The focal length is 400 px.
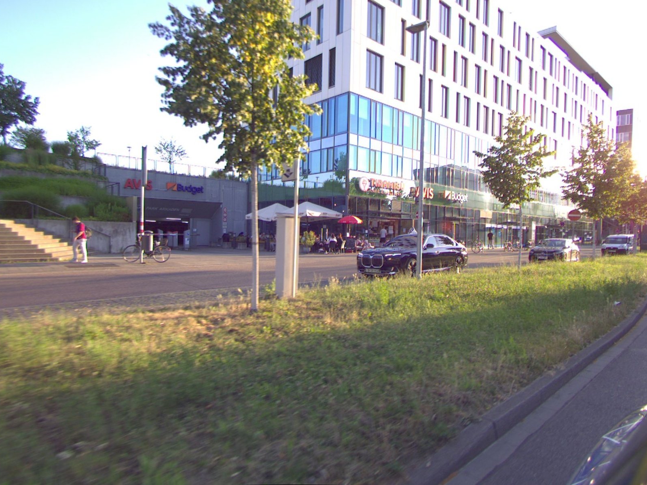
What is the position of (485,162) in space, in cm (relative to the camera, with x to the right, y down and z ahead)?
(574, -275, 1479)

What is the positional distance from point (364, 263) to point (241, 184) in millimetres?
24633

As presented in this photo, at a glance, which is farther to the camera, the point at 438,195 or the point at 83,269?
the point at 438,195

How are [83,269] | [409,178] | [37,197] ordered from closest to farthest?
[83,269] < [37,197] < [409,178]

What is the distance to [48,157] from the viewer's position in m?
24.3

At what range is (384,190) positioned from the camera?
99.9ft

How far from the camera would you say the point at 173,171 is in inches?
1244

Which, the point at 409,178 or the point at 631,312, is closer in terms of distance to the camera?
the point at 631,312

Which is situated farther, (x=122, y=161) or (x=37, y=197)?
(x=122, y=161)

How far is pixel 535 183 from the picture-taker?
558 inches

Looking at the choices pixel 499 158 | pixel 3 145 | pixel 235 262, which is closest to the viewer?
pixel 499 158

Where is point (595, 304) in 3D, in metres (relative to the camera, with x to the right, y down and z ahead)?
(5.04, 1.11, 7.89)

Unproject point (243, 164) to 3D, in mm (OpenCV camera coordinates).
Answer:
(-1417, -1316, 6973)

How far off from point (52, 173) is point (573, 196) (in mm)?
29019

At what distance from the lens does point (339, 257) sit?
70.7ft

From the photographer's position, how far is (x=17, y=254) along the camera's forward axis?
45.7 ft

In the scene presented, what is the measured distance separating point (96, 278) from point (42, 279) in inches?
53.0

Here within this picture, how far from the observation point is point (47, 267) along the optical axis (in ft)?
41.3

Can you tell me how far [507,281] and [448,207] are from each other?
2690 cm

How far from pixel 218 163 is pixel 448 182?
108 feet

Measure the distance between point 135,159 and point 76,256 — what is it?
17.0m

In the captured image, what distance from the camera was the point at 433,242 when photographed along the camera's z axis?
14253 millimetres

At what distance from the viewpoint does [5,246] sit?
14.2 m
